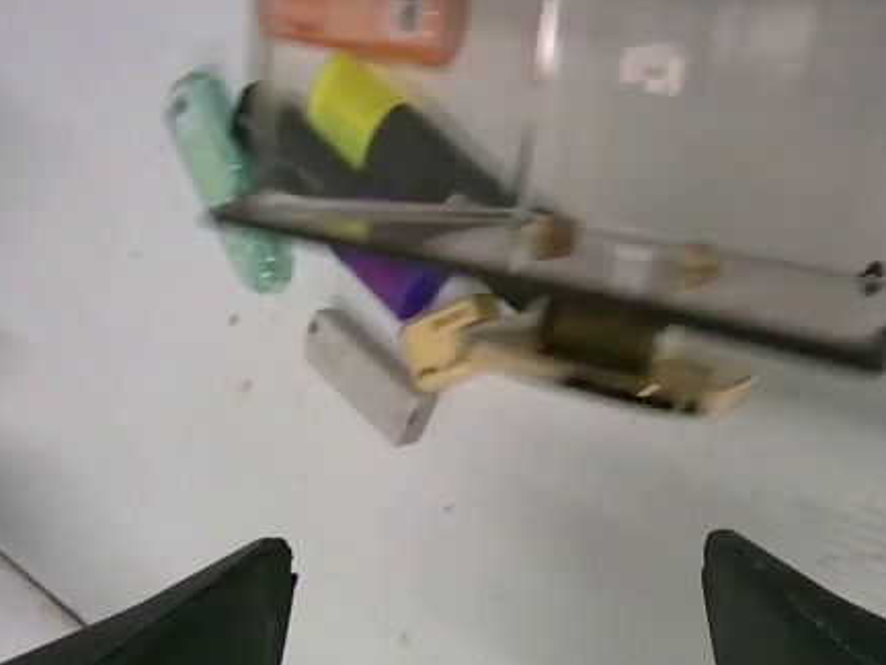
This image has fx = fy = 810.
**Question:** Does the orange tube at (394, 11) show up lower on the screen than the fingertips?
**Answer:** no

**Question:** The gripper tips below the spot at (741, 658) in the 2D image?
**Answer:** no

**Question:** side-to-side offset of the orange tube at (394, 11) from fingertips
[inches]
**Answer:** left: 1.3 inches

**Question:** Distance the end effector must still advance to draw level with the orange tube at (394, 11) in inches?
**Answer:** 6.7 inches

